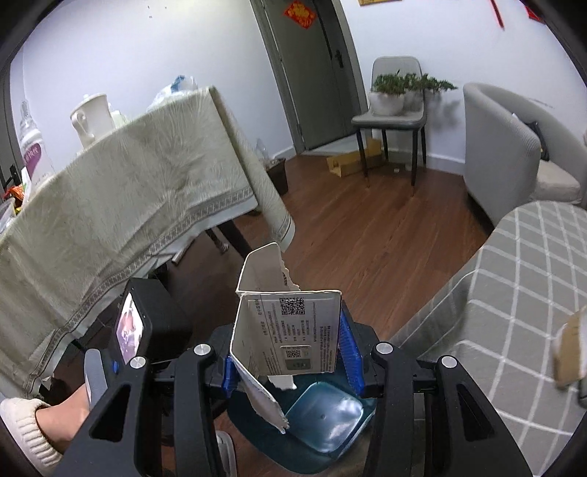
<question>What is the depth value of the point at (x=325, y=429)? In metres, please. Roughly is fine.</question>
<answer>0.43 metres</answer>
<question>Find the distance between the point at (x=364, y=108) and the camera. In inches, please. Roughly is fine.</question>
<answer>56 inches</answer>
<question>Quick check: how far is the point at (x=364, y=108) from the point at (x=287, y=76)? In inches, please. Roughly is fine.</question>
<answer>36 inches</answer>
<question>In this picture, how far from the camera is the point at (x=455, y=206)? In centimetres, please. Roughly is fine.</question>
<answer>97 centimetres</answer>
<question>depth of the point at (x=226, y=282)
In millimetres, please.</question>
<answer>986 millimetres</answer>
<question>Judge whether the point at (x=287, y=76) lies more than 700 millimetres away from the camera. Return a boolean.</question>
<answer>True</answer>
